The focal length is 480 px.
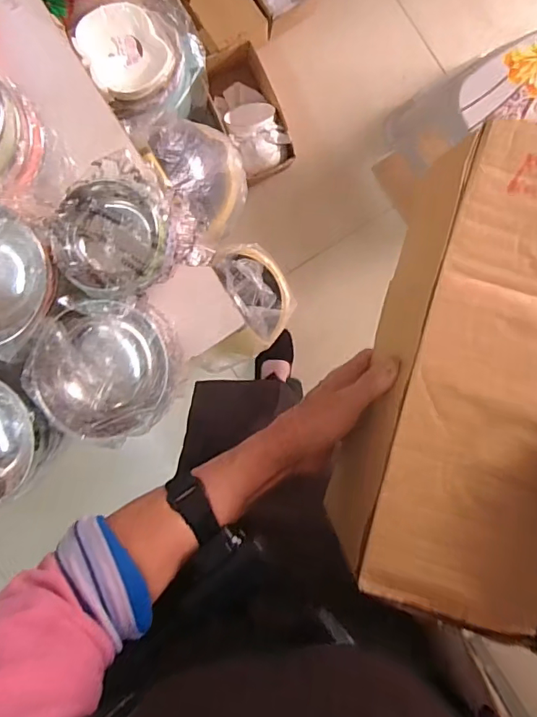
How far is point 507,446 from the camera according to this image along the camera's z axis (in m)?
0.348

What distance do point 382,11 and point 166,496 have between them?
1.174 metres

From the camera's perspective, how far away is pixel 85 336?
0.550 meters

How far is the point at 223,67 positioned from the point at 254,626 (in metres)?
1.025

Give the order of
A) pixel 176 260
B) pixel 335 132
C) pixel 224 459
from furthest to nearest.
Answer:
pixel 335 132, pixel 176 260, pixel 224 459

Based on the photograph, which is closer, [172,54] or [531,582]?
[531,582]

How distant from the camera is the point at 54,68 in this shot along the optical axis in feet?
1.923

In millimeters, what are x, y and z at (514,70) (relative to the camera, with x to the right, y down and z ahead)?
(439, -522, 819)

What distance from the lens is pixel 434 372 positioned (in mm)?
337

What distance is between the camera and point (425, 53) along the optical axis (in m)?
1.036

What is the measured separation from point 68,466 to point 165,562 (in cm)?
63.9

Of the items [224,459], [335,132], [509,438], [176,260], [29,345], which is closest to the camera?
[509,438]

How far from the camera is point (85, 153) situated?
62.8 cm

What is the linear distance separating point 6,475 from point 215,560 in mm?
336

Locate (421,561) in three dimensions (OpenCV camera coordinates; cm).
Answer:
(9.5, 12.4, 35.3)

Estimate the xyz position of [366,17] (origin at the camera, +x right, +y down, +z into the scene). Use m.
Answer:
(0.234, -0.815, 1.028)

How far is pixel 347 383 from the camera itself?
416 millimetres

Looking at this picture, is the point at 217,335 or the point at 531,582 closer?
the point at 531,582

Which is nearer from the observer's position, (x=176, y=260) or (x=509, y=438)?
(x=509, y=438)

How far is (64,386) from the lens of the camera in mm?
550

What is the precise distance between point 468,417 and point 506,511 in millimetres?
65

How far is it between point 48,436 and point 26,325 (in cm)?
15.0

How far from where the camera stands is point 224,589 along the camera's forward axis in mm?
370
